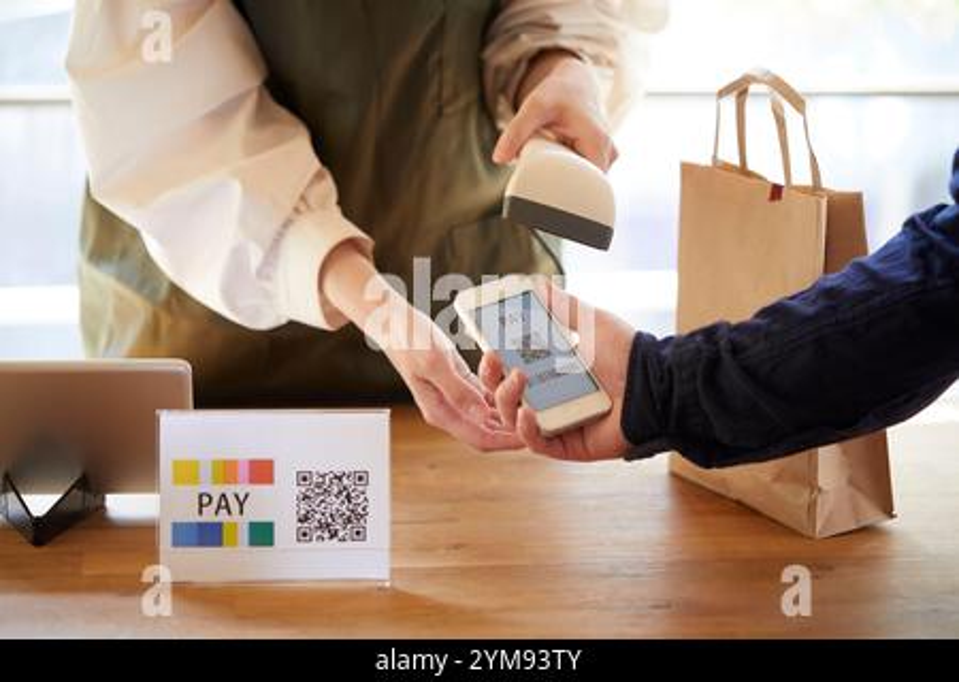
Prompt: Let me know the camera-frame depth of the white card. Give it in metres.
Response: 1.85

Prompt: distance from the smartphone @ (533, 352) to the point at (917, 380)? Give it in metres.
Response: 0.30

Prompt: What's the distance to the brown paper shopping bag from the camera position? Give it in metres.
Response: 2.00

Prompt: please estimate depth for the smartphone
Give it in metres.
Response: 1.91

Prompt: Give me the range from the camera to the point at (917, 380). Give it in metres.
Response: 1.80

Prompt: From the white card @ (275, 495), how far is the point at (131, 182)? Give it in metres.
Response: 0.35

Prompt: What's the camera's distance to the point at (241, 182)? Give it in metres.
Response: 2.02

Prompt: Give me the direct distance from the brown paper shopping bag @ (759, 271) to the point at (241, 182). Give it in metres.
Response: 0.44

